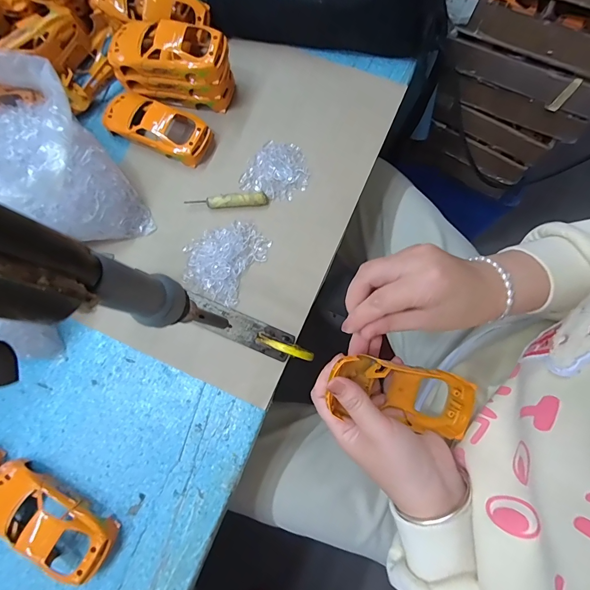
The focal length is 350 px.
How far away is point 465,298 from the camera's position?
265 millimetres

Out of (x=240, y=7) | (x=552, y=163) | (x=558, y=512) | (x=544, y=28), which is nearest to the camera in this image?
(x=558, y=512)

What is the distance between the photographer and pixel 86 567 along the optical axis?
295 millimetres

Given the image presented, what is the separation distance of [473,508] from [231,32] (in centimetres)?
56.0

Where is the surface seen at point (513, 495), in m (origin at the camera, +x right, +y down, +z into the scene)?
(0.154, 0.141, 0.243)

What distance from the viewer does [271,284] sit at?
0.37 metres

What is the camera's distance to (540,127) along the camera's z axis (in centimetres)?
57.3

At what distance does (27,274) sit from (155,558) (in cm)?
34.0

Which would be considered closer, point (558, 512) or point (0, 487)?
point (558, 512)

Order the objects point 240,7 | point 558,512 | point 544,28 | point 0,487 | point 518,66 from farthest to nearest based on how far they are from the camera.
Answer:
point 518,66 → point 544,28 → point 240,7 → point 0,487 → point 558,512

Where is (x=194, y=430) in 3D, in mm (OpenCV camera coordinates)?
(-99, 133, 338)

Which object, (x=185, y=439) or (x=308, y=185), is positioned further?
(x=308, y=185)

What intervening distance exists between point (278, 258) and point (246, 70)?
0.25 meters

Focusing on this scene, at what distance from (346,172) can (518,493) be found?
0.33 metres

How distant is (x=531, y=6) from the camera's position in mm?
481

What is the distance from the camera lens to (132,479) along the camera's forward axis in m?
0.33

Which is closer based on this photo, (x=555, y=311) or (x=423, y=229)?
(x=555, y=311)

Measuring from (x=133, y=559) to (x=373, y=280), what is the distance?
1.090 feet

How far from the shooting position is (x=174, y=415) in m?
0.34

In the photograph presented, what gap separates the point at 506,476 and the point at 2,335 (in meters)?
0.44

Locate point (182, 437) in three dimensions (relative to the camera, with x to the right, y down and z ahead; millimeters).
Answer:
(-110, 140, 337)

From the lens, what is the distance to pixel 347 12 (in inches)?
15.23

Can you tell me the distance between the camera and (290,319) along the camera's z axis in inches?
14.25
